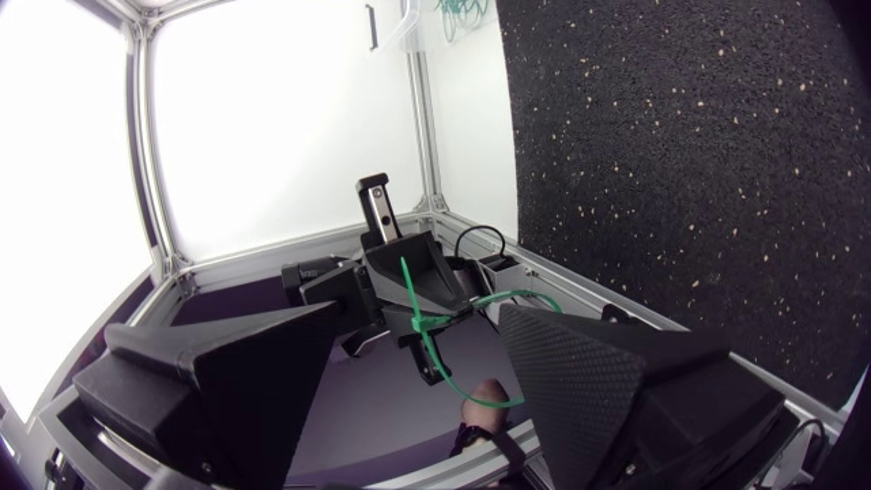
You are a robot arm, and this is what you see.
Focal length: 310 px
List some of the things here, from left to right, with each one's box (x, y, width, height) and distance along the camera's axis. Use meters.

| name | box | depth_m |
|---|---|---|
| black phone clamp mount | [282, 174, 192, 211] | 0.218 |
| green zip tie | [400, 257, 124, 151] | 0.132 |

